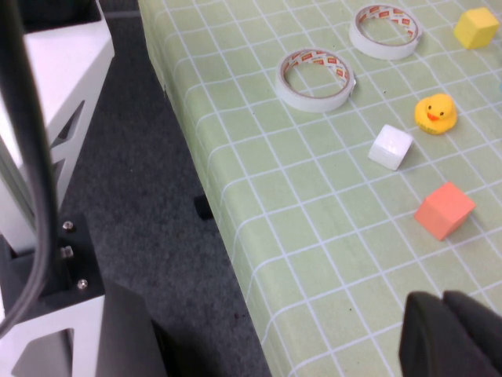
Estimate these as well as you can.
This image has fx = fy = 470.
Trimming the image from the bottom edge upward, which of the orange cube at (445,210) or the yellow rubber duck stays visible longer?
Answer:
The yellow rubber duck.
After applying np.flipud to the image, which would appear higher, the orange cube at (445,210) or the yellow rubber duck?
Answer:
The orange cube.
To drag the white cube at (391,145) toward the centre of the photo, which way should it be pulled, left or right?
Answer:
Left.
